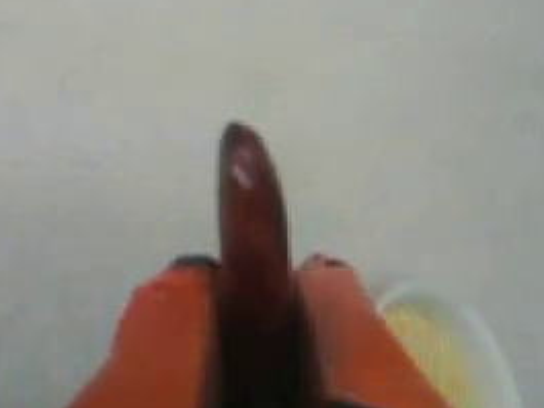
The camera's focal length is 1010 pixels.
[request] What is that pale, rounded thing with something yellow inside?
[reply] It looks like a white bowl or similar round container.
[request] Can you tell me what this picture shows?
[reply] It shows a blurry view of orange gripper fingers and a long, dark red object over a pale surface, with part of a round white container in the corner.
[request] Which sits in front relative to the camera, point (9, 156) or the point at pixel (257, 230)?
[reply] The point at pixel (257, 230) sits closer.
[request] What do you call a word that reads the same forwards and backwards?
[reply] A palindrome
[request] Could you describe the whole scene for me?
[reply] A pale, mostly empty surface fills the background. At the bottom, two orange fingers with dark tips sit on either side of a glossy, dark red, elongated object. A white container with yellow contents is partly visible at the lower right, and the whole image is blurry.
